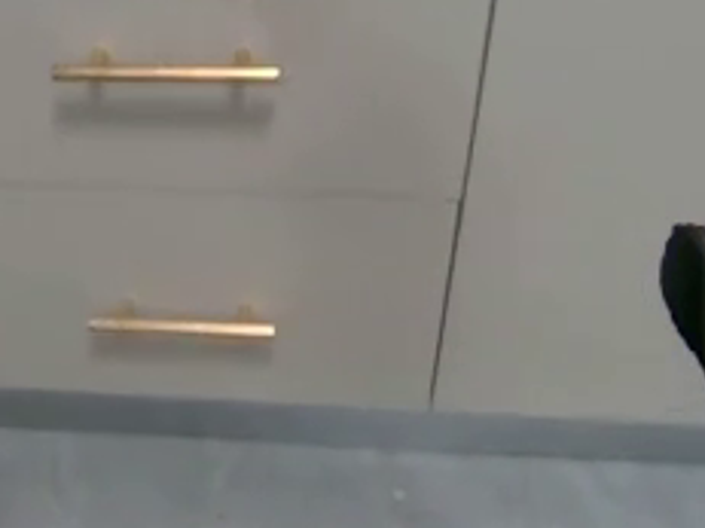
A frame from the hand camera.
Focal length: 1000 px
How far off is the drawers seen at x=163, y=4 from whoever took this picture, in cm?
61.8 centimeters
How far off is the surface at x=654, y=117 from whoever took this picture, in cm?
68.9 centimeters
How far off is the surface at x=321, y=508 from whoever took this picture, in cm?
88.7 centimeters
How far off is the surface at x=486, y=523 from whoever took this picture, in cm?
89.3 centimeters
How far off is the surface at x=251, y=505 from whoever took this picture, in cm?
88.3 centimeters
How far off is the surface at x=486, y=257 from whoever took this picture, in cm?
75.6 centimeters
